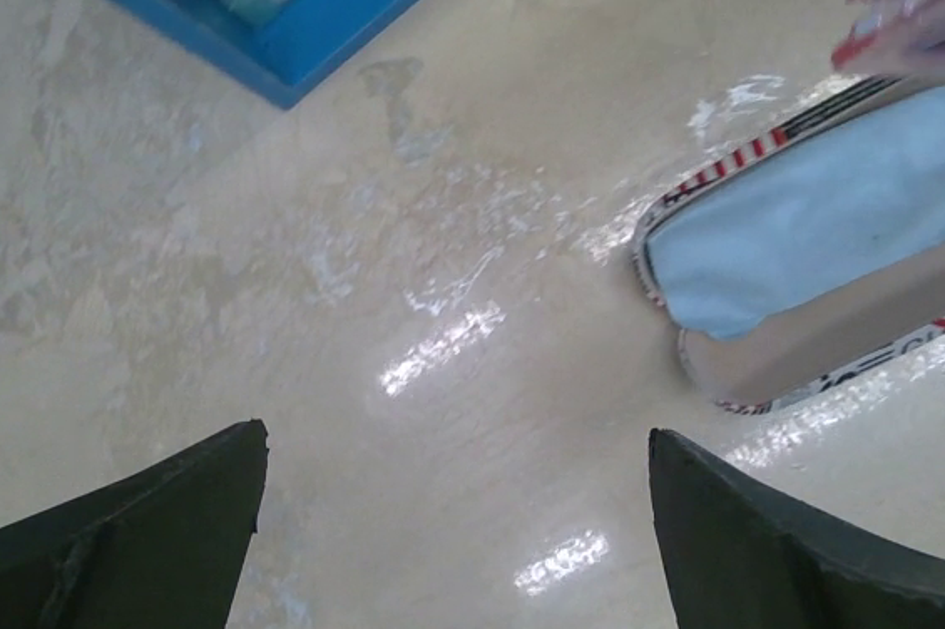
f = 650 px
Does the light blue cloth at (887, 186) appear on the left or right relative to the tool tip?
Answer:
The light blue cloth at (887, 186)? right.
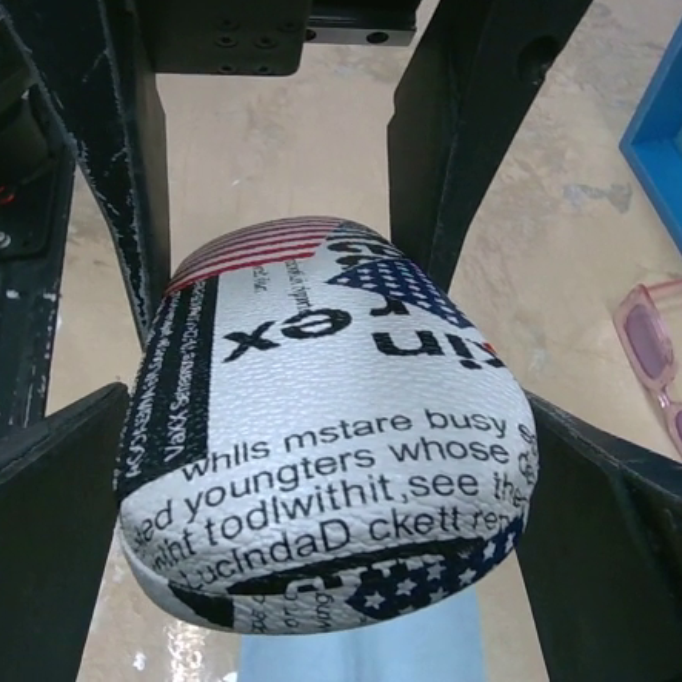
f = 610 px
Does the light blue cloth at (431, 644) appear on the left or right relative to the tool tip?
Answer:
The light blue cloth at (431, 644)? right.
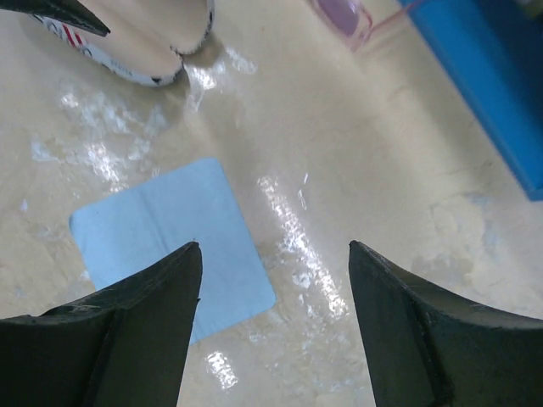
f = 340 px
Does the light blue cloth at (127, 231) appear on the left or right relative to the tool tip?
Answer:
The light blue cloth at (127, 231)? left.
